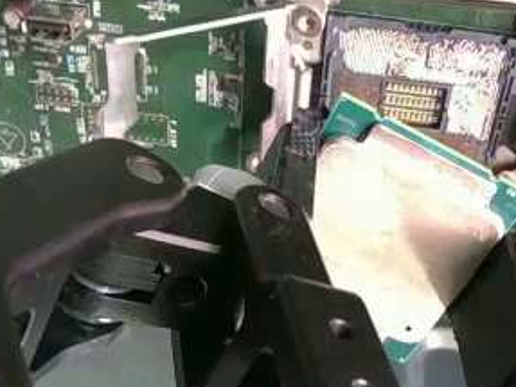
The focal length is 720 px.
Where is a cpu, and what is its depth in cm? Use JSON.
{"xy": [407, 229], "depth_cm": 14.4}
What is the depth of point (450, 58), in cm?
21.4
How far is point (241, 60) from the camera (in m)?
0.22
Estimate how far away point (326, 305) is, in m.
0.09
